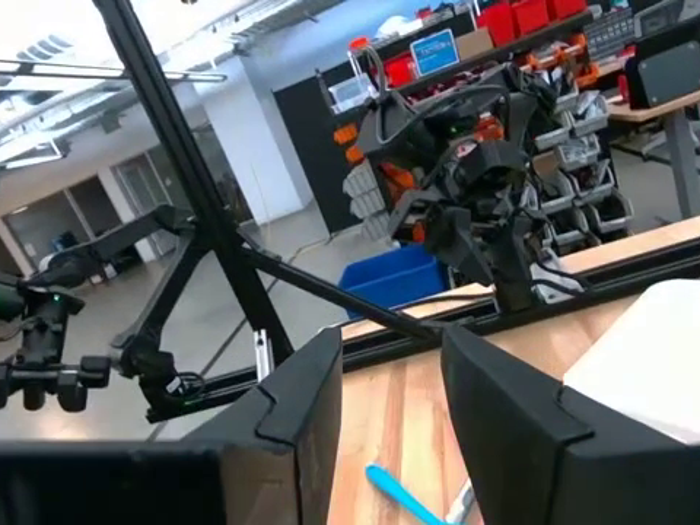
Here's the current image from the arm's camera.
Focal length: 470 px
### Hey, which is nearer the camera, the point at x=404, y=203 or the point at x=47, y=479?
the point at x=47, y=479

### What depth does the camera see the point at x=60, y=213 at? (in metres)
5.17 m

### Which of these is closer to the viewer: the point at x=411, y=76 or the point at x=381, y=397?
the point at x=381, y=397

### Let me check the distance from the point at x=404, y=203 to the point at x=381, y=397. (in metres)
0.29 m

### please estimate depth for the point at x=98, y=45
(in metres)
4.21 m

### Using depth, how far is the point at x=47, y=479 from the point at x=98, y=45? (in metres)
5.14 m

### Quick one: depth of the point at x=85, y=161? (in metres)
5.16 m

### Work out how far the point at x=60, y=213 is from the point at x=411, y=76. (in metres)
4.72 m

